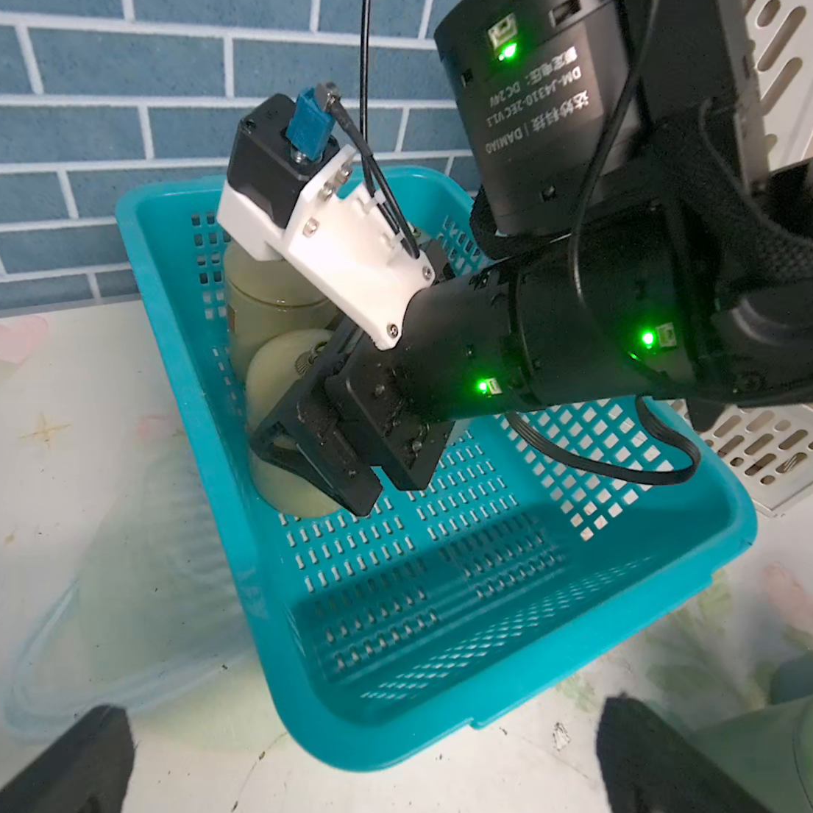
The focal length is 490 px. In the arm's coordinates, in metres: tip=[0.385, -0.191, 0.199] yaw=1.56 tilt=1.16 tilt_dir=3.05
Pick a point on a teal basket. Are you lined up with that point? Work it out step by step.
Teal basket: at (426, 610)
Where the gripper would land if lowered vertically: (316, 769)
Gap right in the image ≈ 0.073 m
Gap up in the image ≈ 0.091 m
Image right, in the arm's axes = (cos(yaw), sin(yaw)) = (cos(1.56), sin(1.56)) = (0.011, 1.000)
Image up, in the arm's axes = (-sin(yaw), cos(yaw)) = (-1.000, 0.011)
Move = gap right · image right + gap up · image up = 0.073 · (0.011, 1.000) + 0.091 · (-1.000, 0.011) = (-0.090, 0.074) m
New position = tip + move = (0.385, -0.191) + (-0.090, 0.074) = (0.295, -0.117) m
Distance to move = √((-0.090)² + 0.074²) = 0.117 m
Lined up (within 0.02 m)? 0.117 ≥ 0.02, so no
